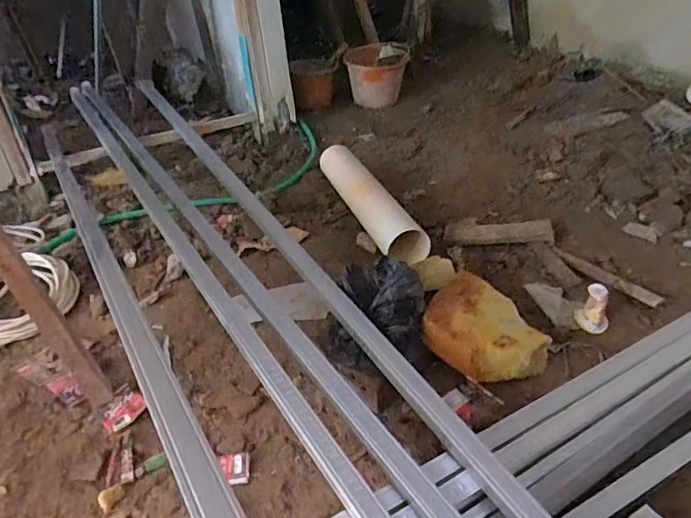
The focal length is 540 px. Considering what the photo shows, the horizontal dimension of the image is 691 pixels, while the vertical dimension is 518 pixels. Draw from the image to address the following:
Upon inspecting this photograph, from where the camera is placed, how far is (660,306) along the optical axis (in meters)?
1.13

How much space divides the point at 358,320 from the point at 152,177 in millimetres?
847

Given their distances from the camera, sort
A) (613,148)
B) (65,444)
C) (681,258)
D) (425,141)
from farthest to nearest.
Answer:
(425,141), (613,148), (681,258), (65,444)

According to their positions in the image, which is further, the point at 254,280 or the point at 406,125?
the point at 406,125

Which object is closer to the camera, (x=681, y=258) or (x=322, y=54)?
(x=681, y=258)

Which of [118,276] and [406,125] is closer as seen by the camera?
[118,276]

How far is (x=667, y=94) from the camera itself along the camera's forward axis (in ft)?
6.11

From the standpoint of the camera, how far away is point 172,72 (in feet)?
8.09

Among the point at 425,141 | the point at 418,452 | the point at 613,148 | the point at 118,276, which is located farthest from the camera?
the point at 425,141

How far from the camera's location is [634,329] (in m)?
1.12

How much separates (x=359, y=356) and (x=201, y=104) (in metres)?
1.91

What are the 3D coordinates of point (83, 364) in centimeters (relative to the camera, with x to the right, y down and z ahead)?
(-51.1, 20.7, 106.0)

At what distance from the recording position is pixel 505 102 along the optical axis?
2.00 m

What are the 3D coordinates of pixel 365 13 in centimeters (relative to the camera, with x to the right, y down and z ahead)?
(7.9, -98.7, 216.3)

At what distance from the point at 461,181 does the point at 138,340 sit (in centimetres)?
120.3

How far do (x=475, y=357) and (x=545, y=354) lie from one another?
0.530 ft

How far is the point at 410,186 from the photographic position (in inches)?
68.19

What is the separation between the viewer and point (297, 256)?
46.25 inches

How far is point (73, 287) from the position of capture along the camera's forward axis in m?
1.42

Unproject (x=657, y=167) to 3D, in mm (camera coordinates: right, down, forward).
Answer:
(938, -276, 1600)

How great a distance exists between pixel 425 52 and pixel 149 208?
1367mm

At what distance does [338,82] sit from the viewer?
86.11 inches

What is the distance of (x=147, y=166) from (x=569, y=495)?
133.6 cm
